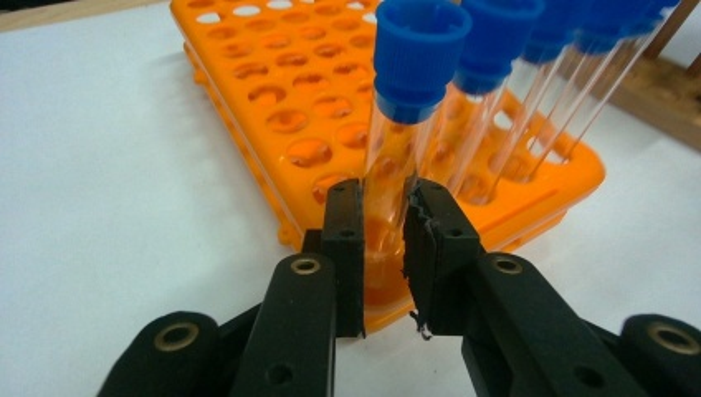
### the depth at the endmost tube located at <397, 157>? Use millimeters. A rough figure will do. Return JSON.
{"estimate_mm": 78}

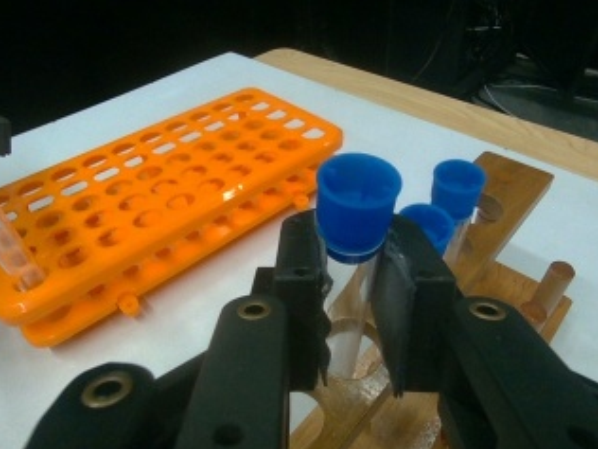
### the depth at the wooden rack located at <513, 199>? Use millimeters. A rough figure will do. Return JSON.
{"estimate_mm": 181}

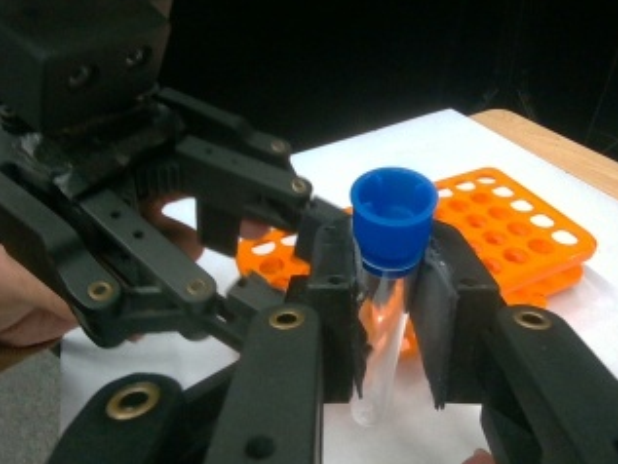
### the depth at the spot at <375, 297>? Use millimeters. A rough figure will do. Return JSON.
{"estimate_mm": 80}

